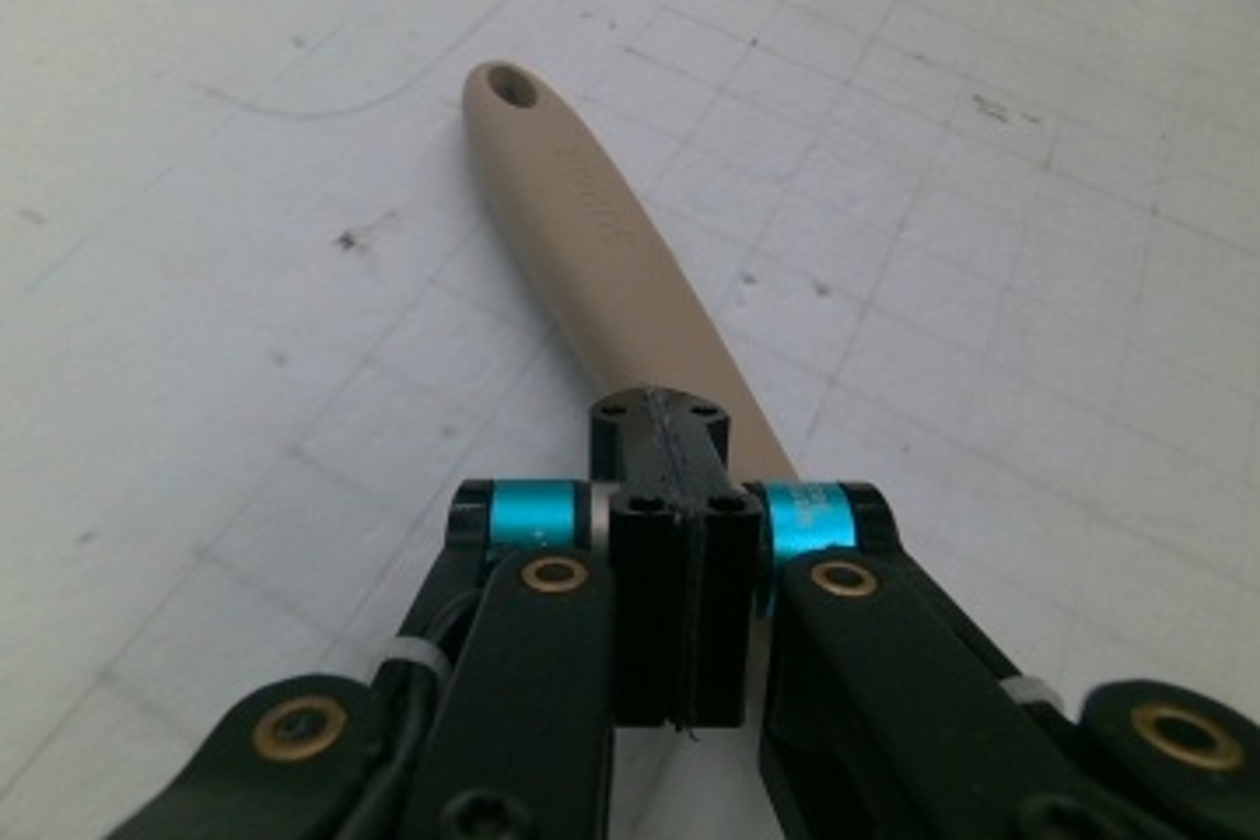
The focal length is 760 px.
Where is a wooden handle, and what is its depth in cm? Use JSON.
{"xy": [579, 232], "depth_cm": 12.0}
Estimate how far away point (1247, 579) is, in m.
0.123
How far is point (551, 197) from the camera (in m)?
0.127
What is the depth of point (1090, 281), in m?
0.151
